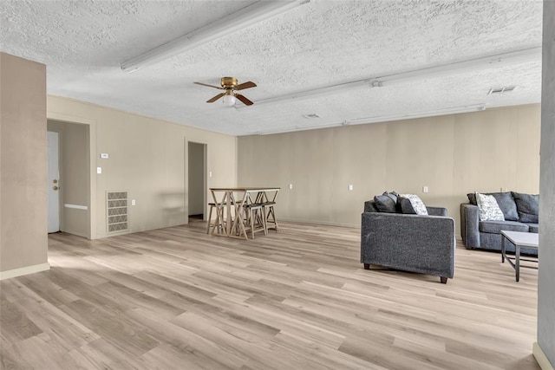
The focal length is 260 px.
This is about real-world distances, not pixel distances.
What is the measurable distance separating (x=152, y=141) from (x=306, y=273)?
4309mm

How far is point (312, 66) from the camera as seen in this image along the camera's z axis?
2.96 m

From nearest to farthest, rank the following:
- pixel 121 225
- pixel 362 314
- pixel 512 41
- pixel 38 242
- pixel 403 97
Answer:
pixel 362 314
pixel 512 41
pixel 38 242
pixel 403 97
pixel 121 225

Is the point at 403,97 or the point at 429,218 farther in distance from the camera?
the point at 403,97

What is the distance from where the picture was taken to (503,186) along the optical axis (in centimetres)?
463

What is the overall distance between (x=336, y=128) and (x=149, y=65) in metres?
4.41

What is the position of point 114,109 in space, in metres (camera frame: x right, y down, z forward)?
(-3.00, -1.39, 4.82)

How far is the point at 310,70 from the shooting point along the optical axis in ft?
10.1

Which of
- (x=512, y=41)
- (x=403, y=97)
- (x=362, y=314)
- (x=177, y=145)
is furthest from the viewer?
(x=177, y=145)

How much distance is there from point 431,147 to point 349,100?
2.25 m

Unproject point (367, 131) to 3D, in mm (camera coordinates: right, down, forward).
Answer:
(2018, -1209, 5863)

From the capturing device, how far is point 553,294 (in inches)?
51.6

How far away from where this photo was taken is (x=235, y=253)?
148 inches

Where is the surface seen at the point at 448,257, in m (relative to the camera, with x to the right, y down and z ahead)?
(1.75, 0.74, 2.66)

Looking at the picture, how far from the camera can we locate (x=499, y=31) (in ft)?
7.36

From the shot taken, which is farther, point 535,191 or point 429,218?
point 535,191

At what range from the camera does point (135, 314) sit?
6.57 feet

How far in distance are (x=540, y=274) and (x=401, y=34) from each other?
2.05 m

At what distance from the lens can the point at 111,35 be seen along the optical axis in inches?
93.1

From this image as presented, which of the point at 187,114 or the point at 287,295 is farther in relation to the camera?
the point at 187,114

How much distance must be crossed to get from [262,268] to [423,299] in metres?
1.69

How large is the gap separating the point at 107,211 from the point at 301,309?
427 centimetres

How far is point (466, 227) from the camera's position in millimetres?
4121
